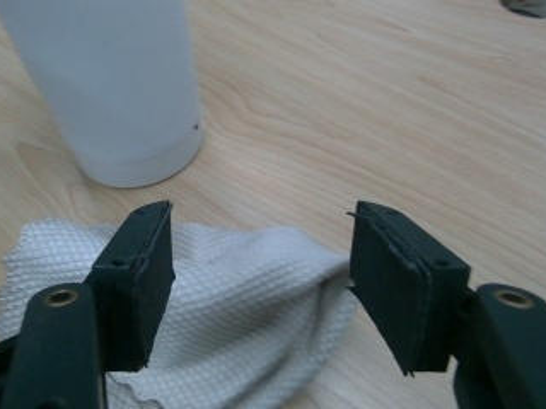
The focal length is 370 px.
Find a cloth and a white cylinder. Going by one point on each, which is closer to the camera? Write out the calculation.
Cloth: pixel (260, 307), depth: about 11.8 cm
White cylinder: pixel (104, 48), depth: about 15.3 cm
Depths: 11.8 < 15.3
Closer: cloth
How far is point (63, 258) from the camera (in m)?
0.133
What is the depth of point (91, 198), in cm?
21.8
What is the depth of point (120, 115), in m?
0.179
